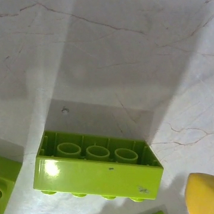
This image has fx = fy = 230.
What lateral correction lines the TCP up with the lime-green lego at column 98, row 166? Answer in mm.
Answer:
right 4
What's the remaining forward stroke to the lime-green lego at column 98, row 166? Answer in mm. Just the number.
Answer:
21
